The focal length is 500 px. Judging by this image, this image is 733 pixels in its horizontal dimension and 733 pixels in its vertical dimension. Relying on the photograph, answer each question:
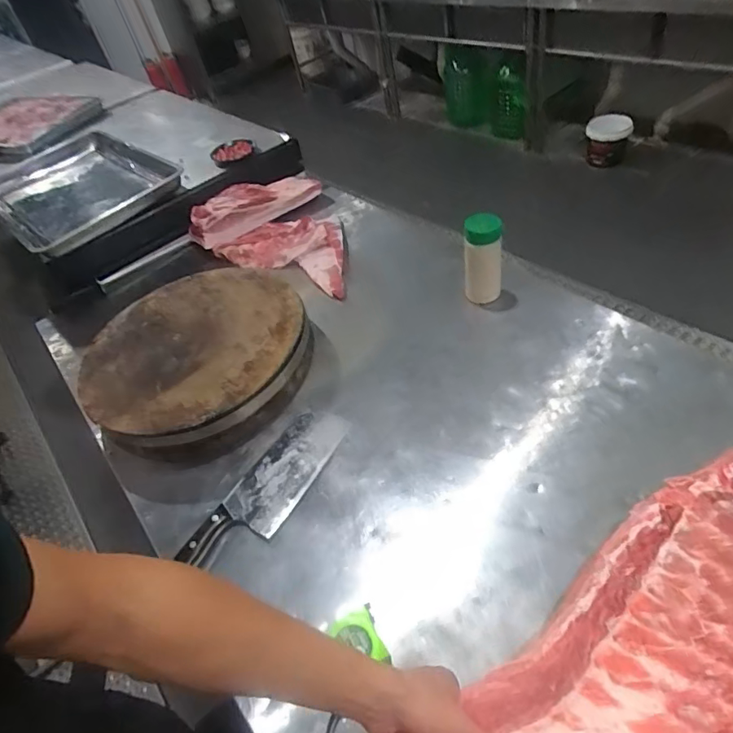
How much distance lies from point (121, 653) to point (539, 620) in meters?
0.425

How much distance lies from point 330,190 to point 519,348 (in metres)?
0.676

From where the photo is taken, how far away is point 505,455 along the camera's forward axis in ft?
2.319

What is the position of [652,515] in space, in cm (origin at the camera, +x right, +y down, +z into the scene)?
(31.6, 16.5, 55.7)

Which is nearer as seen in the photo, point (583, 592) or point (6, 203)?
point (583, 592)

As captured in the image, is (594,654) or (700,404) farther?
(700,404)

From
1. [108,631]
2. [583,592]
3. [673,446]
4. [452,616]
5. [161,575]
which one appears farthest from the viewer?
[673,446]

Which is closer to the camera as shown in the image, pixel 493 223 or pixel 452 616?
pixel 452 616

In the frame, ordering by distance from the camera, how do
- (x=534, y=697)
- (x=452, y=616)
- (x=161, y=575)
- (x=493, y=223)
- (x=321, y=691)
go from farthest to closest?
(x=493, y=223) → (x=452, y=616) → (x=534, y=697) → (x=321, y=691) → (x=161, y=575)

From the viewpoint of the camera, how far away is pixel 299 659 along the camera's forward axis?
0.390 meters

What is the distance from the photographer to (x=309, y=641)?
0.398m

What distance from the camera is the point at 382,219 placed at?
3.836 ft

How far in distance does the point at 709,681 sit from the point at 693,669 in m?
0.014

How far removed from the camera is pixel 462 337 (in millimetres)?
890

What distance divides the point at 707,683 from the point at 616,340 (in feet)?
1.610

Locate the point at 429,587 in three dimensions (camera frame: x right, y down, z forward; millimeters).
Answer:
(77, 269, 613)

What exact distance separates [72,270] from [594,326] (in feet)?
3.709

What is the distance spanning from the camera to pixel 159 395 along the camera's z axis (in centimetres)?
82.1

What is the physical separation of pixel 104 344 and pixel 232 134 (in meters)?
0.755

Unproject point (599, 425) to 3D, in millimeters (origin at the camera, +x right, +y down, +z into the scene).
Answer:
(324, 82, 702)

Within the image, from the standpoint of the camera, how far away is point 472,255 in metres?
0.854

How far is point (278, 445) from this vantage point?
0.781 metres

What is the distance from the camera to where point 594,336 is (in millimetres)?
825
